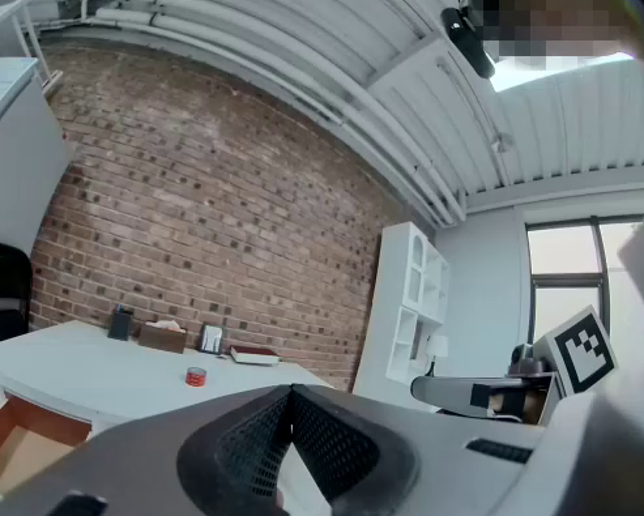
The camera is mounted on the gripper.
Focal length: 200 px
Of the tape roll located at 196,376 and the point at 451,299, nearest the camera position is the tape roll located at 196,376.
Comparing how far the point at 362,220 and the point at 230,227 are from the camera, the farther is the point at 362,220.
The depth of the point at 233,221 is 101.6 cm.
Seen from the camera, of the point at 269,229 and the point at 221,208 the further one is the point at 269,229.
